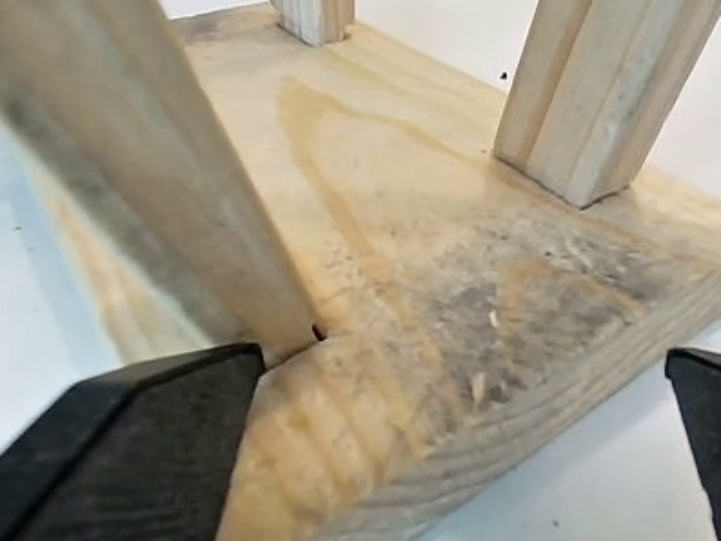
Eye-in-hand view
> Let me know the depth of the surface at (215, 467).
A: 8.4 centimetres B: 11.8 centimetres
A
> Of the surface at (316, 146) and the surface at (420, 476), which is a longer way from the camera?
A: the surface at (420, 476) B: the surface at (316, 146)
B
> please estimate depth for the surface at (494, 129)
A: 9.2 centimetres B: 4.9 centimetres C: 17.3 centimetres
C
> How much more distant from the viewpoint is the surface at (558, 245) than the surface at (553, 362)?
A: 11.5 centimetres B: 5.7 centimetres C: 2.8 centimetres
C
